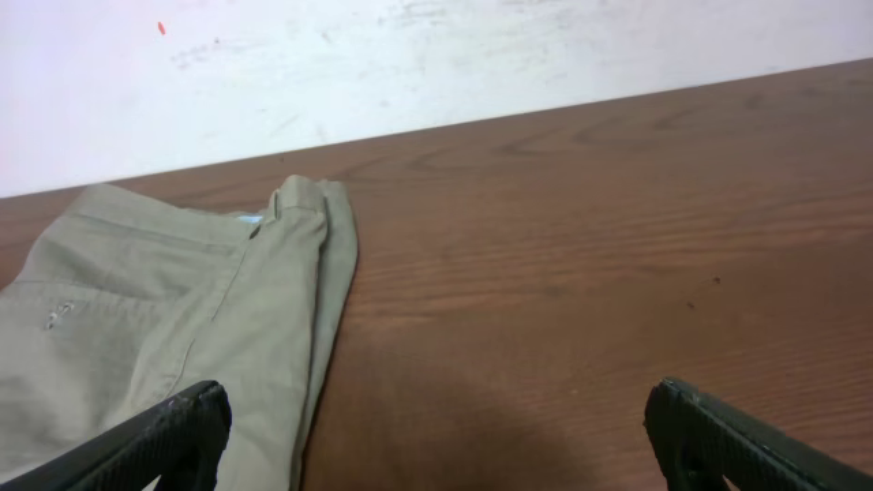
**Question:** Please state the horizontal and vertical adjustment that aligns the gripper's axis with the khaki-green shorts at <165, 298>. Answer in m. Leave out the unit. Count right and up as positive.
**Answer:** (-0.205, -0.107)

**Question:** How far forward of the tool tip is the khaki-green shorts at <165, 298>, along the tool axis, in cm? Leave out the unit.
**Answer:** 20.7

